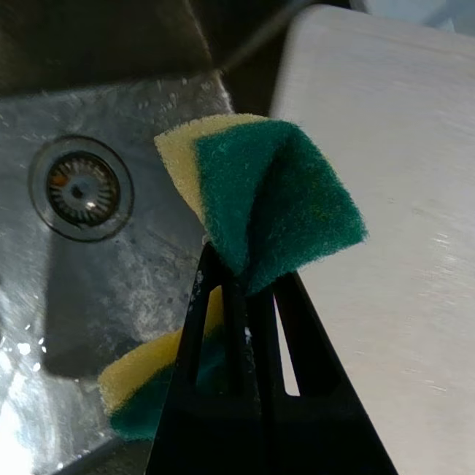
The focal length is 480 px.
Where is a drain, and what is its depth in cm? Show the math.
Location: (79, 177)
Endpoints: (81, 136), (81, 240)
Size in pixels = 240 - 136 = 104 px
Real size ≈ 11.7 cm
Distance from the camera = focal length × real size / size in pixels = 480 × 11.7 / 104 = 54.0 cm
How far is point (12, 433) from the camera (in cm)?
45.2
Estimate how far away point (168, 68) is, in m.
0.579
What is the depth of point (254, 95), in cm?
61.1
